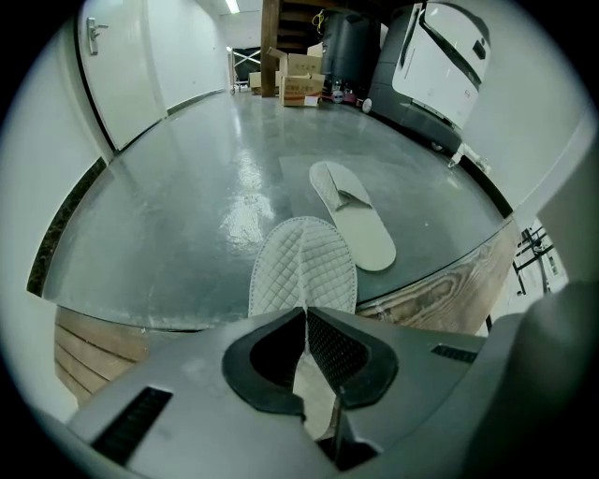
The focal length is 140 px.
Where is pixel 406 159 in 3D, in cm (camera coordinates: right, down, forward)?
(41.8, -32.3, 45.0)

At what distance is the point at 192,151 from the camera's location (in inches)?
14.56

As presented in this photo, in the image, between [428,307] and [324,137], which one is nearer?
[428,307]

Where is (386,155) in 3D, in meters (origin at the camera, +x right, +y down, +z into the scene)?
(0.304, -0.307, 0.430)

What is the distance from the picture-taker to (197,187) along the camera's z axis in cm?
26.7

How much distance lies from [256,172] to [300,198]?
13.4cm

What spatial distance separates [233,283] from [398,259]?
259 mm

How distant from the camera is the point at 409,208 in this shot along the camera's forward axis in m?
0.286

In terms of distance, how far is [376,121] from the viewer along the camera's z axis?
0.786 m

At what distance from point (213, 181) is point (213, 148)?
21.2 cm

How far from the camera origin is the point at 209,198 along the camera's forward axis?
0.251m

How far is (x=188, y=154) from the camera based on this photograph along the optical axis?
1.171 ft

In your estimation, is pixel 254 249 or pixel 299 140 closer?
pixel 254 249

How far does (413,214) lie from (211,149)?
61.0 centimetres

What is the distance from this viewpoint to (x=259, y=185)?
0.908 ft

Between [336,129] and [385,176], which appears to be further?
[336,129]

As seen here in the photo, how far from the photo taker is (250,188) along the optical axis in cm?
27.1
